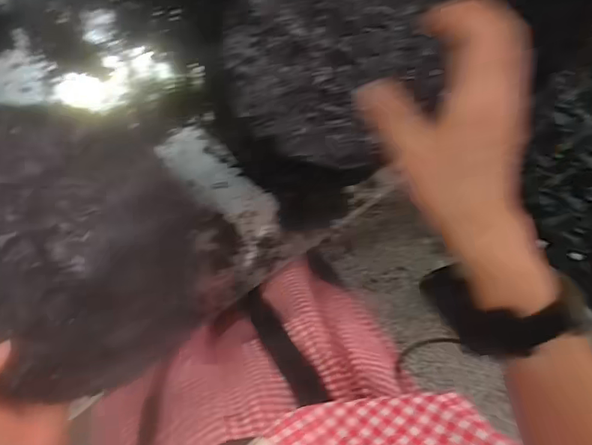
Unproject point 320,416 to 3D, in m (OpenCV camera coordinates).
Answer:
(0.014, 0.120, 0.289)

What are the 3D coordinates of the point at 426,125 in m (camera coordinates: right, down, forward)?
(0.079, -0.060, 0.319)

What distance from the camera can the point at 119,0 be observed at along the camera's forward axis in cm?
52.4

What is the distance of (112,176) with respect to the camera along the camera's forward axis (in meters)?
0.531

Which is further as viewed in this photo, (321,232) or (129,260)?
(321,232)

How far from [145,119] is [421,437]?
442 mm

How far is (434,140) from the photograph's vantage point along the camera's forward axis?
12.57 inches

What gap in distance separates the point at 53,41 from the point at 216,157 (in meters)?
0.232

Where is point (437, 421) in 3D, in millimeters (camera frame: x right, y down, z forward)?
(75, 109, 266)

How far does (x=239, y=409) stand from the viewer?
1.232 ft

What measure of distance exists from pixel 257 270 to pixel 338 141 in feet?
0.767

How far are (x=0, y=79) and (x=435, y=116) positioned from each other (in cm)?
48.7

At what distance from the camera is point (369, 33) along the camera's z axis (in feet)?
1.410

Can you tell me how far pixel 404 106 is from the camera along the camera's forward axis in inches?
12.81

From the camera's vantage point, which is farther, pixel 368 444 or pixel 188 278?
pixel 188 278

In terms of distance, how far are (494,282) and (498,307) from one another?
0.64 inches

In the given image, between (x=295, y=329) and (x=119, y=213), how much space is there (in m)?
0.249

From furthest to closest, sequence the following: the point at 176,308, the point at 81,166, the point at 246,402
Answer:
the point at 176,308, the point at 81,166, the point at 246,402

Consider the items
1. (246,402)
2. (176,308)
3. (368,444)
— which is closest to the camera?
(368,444)

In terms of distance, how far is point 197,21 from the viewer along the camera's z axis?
553 mm

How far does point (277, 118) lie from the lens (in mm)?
413

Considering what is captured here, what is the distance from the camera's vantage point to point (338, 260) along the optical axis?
1.319 m
